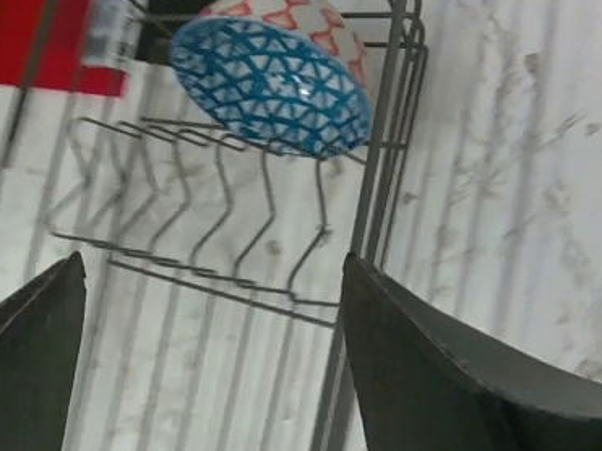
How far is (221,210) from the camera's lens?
17.55 inches

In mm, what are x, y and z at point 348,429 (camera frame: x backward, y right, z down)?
(-384, 26, 118)

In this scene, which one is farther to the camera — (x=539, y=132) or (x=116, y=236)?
(x=116, y=236)

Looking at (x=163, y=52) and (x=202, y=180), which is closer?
(x=202, y=180)

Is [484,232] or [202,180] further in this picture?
[202,180]

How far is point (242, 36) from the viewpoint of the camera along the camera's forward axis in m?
0.365

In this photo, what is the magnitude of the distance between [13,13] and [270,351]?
0.435 meters

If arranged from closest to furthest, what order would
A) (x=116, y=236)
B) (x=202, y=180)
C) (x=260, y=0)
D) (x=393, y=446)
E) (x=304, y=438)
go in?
(x=393, y=446) → (x=260, y=0) → (x=304, y=438) → (x=202, y=180) → (x=116, y=236)

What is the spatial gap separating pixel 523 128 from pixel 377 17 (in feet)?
0.387

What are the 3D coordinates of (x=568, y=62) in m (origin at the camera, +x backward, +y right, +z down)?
(-0.354, 0.143, -0.088)

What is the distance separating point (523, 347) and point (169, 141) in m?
0.281

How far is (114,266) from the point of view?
0.486 meters

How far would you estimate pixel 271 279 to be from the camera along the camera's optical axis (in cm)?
42.0

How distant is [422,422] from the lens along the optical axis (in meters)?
0.097

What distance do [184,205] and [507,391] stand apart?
400mm

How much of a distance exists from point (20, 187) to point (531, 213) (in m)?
0.428

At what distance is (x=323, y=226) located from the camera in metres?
0.408

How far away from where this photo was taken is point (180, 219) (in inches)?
18.19

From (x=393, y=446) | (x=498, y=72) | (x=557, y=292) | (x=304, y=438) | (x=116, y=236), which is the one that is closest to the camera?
(x=393, y=446)

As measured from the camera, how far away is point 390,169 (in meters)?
0.389

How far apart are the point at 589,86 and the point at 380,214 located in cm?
12.9

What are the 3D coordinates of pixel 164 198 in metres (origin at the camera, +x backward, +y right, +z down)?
(-0.471, -0.103, -0.020)

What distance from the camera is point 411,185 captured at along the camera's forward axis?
0.385 m
